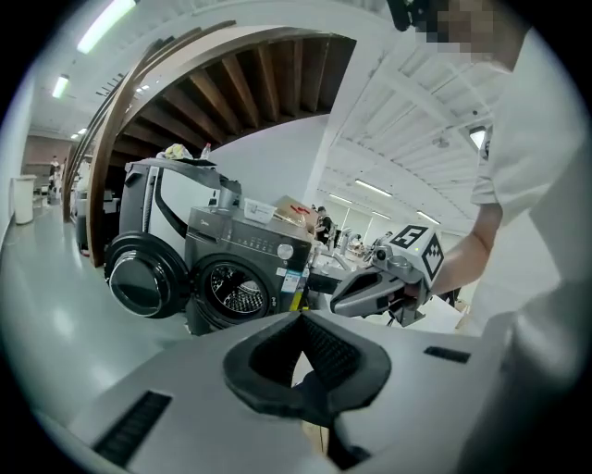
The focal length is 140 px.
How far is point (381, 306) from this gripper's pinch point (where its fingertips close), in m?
0.13

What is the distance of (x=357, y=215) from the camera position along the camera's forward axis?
5.20 m

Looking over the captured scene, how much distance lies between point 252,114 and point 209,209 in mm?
1537

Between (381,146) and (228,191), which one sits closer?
(228,191)

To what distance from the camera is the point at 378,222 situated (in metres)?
5.20

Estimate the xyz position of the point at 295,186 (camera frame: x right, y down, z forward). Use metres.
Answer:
(-0.024, -0.743, 1.927)

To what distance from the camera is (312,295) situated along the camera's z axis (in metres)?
1.68

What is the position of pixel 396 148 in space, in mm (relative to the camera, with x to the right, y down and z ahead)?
(1754, -1591, 1909)

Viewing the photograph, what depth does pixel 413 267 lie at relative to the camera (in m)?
0.17

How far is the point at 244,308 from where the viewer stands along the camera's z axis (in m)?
0.81

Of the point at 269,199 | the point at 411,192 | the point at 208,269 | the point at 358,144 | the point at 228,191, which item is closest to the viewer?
the point at 208,269

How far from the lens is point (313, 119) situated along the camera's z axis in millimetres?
1690

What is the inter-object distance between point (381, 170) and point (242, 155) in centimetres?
298.3

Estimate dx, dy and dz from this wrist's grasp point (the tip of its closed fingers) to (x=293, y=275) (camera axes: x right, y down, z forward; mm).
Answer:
(-24, 111, 496)

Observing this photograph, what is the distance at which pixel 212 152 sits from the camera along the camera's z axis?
171.8 cm

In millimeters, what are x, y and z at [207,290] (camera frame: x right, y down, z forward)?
(-494, 287, 668)

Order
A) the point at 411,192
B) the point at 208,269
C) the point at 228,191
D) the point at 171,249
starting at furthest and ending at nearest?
the point at 411,192 → the point at 228,191 → the point at 208,269 → the point at 171,249

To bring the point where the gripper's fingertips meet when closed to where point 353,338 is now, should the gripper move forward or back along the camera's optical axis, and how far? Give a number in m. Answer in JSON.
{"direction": "back", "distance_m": 0.051}

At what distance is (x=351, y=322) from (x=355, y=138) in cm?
301.7

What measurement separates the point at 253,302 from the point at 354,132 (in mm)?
2861

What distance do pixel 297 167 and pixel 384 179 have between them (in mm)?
2722

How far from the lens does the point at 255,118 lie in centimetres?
144.0

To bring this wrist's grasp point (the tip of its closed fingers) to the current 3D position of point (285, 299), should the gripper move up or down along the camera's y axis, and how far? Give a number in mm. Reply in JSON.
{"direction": "down", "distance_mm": 239}

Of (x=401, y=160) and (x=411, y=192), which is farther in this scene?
(x=411, y=192)

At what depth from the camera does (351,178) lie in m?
3.88

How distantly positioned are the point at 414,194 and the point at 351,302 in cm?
468.9
